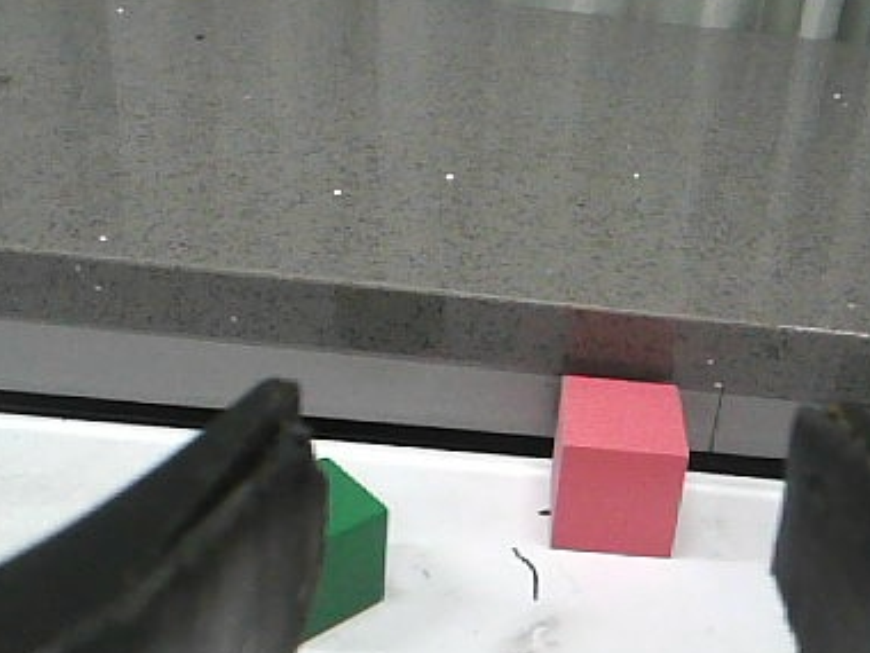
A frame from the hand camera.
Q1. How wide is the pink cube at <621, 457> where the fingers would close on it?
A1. 0.060 m

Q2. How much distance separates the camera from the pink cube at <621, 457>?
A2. 0.519 m

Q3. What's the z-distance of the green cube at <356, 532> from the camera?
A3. 0.470 m

